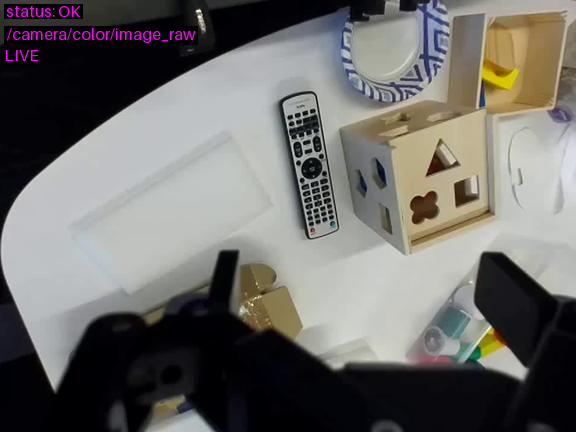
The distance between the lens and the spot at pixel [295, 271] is 672mm.
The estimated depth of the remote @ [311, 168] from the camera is 595mm.
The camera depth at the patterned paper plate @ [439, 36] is 578mm.
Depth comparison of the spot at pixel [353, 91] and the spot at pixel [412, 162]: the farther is the spot at pixel [353, 91].
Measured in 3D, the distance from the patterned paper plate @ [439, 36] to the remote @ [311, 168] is 236mm.
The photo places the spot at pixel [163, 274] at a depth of 606mm.
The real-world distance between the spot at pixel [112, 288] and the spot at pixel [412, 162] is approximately 423mm.
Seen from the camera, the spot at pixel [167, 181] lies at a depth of 563mm.
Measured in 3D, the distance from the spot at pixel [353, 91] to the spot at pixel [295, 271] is 275mm.
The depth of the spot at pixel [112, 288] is 592mm.
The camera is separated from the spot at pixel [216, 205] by 594mm.
